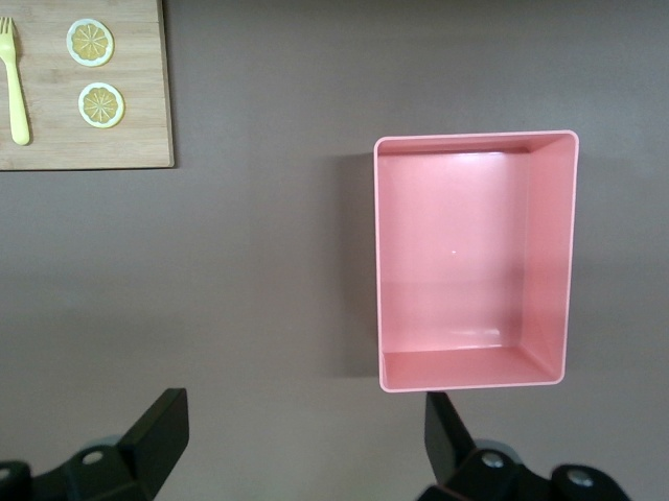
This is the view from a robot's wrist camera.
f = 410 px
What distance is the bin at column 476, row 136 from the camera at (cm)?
I'd estimate 47.0 centimetres.

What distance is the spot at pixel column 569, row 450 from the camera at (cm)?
I'd estimate 65.3 centimetres.

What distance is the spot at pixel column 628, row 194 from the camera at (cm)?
I'd estimate 58.3 centimetres.

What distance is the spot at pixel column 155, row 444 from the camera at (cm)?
I'd estimate 12.2 centimetres.

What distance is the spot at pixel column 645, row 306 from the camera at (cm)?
I'd estimate 61.2 centimetres.

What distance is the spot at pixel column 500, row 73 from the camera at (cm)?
I'd estimate 55.3 centimetres.

